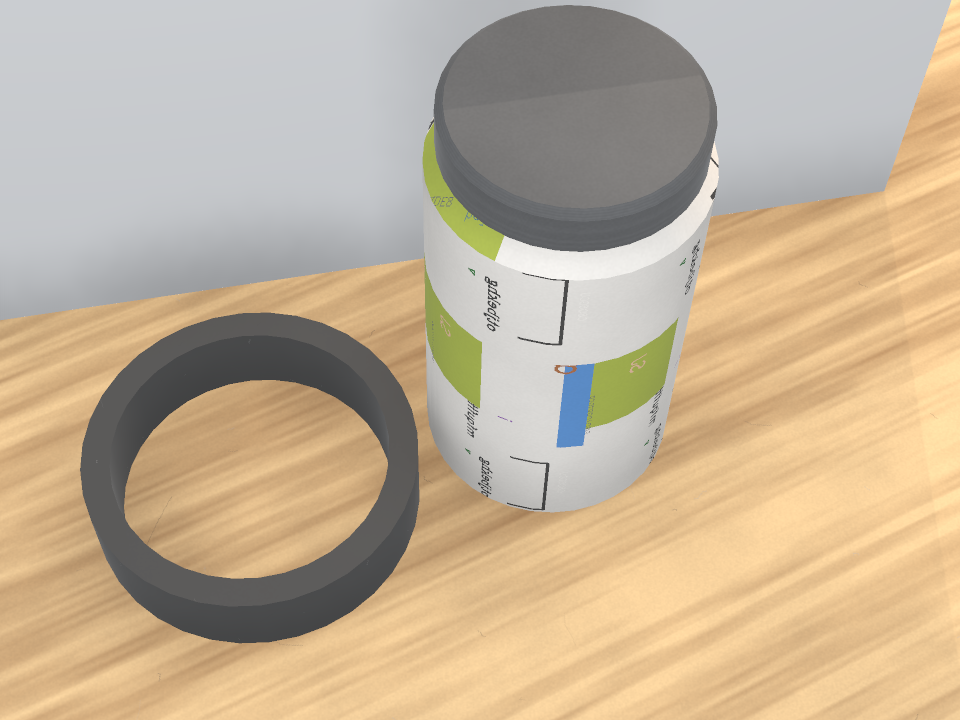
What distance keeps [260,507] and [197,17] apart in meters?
0.139

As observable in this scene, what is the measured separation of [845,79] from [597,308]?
0.487ft

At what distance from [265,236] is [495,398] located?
0.110 metres

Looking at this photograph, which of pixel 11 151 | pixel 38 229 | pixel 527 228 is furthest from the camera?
pixel 38 229

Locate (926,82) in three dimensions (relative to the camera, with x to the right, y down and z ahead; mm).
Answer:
(151, -94, 565)

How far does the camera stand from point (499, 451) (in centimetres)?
44.6

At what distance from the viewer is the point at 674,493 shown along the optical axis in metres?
0.479

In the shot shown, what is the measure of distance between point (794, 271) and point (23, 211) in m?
0.232

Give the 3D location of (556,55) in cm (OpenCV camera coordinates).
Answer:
(1.8, -7.0, 38.3)

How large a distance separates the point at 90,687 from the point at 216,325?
10.6cm

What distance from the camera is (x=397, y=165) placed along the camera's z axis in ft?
1.580

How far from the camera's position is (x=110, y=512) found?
1.462ft

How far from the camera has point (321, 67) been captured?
1.449 feet

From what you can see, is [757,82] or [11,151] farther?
[757,82]

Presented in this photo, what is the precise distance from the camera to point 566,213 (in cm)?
36.0

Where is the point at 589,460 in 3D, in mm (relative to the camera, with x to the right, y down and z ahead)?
(29, 27, 446)

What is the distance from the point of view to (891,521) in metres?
0.475

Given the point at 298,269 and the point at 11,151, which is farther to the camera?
the point at 298,269

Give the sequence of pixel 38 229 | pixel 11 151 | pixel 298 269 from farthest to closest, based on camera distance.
1. pixel 298 269
2. pixel 38 229
3. pixel 11 151

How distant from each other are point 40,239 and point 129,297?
0.040 m

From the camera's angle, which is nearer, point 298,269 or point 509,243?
point 509,243

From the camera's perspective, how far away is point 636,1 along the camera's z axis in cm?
44.3

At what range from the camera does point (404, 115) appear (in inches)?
18.26
